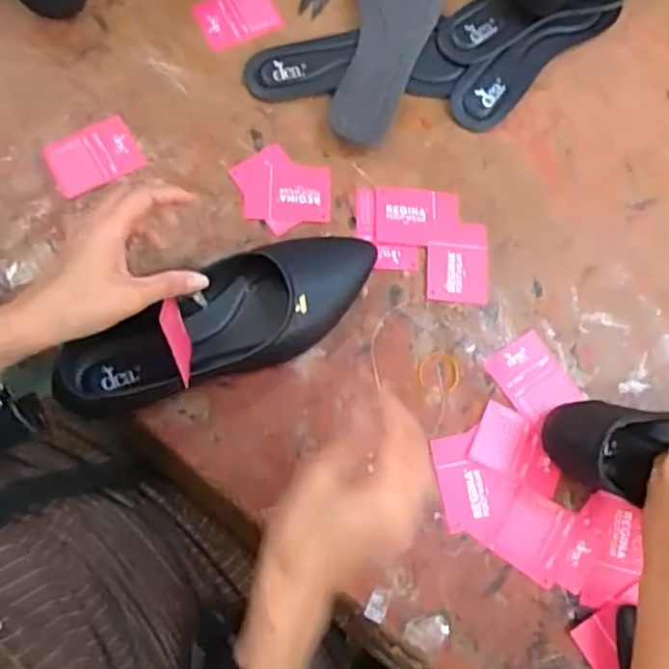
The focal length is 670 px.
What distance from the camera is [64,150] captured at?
59.2 cm

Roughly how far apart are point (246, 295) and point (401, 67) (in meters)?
0.263

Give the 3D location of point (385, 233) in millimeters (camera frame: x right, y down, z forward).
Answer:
(44, -88, 583)

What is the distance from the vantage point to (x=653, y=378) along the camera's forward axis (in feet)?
1.843

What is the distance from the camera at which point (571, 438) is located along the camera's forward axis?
0.486 m

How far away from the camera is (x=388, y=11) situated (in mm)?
630

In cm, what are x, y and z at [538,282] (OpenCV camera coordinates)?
(17.8, -4.5, 58.2)

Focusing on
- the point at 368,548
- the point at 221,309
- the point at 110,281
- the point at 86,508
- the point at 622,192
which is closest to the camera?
the point at 368,548

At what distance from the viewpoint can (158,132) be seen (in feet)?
1.974

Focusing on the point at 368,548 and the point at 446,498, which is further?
the point at 446,498

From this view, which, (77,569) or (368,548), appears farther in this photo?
(77,569)

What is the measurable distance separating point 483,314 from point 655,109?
27.4 cm

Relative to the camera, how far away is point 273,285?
1.829 ft

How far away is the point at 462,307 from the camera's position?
0.571 meters

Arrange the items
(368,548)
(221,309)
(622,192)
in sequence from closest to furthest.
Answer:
1. (368,548)
2. (221,309)
3. (622,192)

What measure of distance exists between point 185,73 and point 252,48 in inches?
2.69

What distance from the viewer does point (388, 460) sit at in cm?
40.9

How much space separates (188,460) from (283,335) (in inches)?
4.85

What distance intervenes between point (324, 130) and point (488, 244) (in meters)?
0.179

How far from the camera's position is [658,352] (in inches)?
22.35

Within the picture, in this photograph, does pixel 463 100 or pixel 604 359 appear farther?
pixel 463 100

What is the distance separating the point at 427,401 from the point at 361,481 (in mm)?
159

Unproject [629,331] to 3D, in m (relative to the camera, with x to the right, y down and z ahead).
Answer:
(0.254, -0.003, 0.575)
